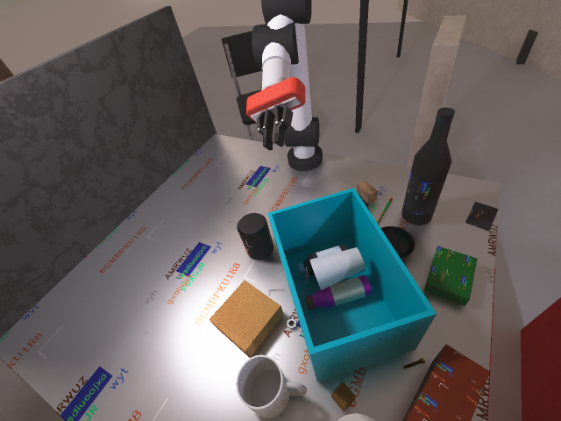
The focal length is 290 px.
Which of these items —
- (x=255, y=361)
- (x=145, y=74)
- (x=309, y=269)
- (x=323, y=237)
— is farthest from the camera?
(x=145, y=74)

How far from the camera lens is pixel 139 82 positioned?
0.871 m

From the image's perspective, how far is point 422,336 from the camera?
500mm

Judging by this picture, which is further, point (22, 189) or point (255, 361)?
point (22, 189)

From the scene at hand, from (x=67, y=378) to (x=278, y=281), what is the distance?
501 mm

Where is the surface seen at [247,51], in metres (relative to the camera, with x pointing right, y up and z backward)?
(-0.223, 1.079, -1.946)

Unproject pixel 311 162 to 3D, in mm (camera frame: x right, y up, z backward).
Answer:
(102, 157, -941)

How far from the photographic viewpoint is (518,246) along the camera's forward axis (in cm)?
148.7

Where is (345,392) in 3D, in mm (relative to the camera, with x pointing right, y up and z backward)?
(114, -318, -501)

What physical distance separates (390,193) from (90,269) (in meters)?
0.891

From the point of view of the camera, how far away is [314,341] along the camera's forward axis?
592 mm

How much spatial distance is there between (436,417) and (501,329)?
3.725ft

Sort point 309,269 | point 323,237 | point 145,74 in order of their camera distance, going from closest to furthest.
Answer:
point 309,269, point 323,237, point 145,74

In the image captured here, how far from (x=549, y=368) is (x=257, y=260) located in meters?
1.059

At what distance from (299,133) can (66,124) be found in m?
0.620

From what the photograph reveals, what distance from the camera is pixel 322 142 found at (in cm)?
237.1

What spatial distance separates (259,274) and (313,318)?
0.175 m

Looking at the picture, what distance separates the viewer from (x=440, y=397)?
422mm

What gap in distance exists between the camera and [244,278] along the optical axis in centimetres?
72.2

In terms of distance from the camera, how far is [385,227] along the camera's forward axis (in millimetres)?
730

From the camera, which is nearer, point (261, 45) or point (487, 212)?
point (261, 45)

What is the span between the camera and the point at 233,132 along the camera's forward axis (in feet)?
8.827
